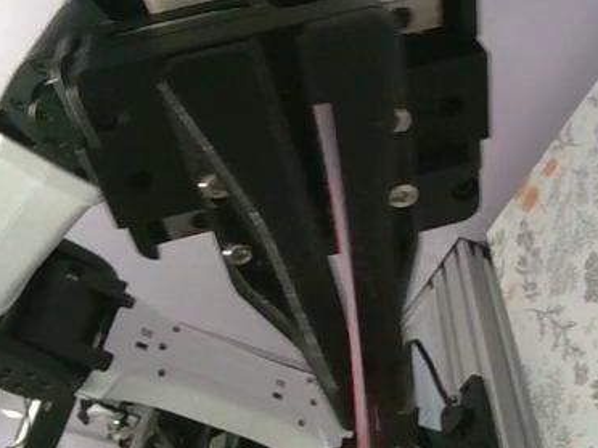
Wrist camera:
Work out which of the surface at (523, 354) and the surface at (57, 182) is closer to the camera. surface at (57, 182)
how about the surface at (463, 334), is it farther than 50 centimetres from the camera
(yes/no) yes
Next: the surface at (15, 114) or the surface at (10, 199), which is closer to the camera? surface at (15, 114)
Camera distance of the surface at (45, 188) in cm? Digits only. 31.9
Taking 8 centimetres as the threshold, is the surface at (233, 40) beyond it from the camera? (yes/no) yes
